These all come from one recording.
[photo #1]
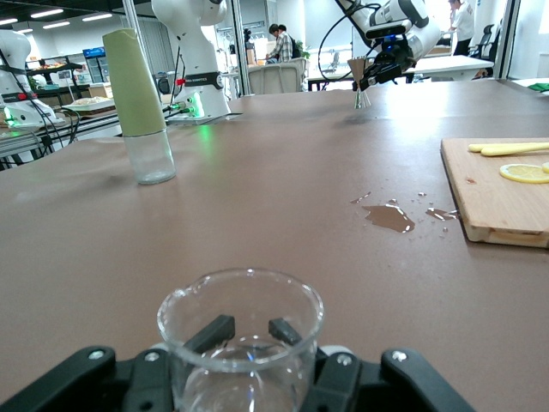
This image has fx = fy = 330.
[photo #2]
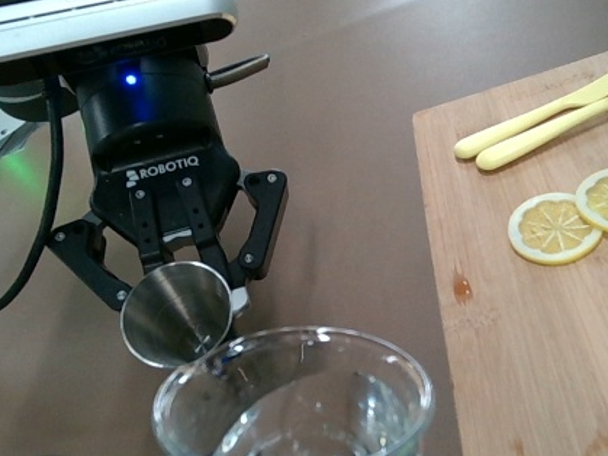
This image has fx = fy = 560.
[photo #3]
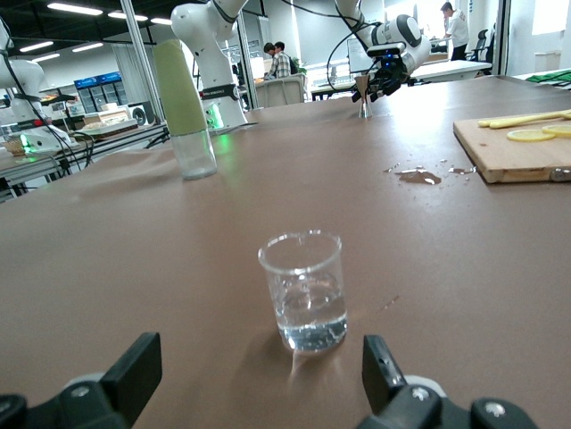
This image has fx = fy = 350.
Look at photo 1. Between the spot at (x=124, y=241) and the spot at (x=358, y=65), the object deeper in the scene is the spot at (x=358, y=65).
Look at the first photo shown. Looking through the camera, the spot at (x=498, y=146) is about 0.48 meters away.
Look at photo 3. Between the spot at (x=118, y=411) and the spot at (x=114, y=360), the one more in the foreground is the spot at (x=118, y=411).
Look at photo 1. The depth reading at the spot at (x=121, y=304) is 0.28 meters.
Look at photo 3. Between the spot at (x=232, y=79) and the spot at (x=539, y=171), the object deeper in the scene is the spot at (x=232, y=79).
